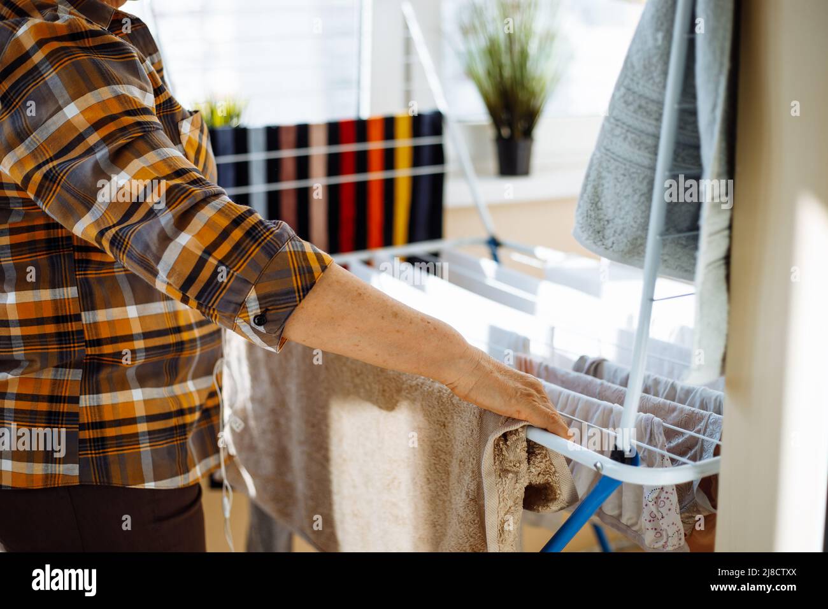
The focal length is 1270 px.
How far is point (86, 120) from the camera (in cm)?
121.1
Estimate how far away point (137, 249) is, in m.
1.216
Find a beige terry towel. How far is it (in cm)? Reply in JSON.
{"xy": [380, 454], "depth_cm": 154.2}
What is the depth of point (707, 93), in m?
1.187
